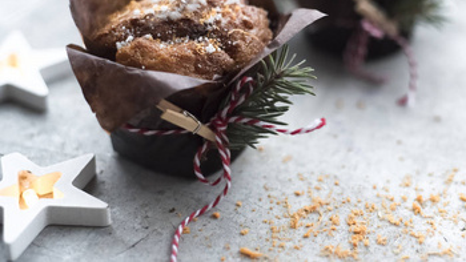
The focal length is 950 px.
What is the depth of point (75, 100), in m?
0.436
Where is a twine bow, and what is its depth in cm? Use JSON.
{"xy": [377, 31], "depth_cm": 45.4}
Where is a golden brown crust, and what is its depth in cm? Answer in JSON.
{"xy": [188, 31], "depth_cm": 37.5}
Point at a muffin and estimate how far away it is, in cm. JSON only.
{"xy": [171, 45], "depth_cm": 36.9}
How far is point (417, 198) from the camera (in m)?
0.385
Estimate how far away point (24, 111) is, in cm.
42.3
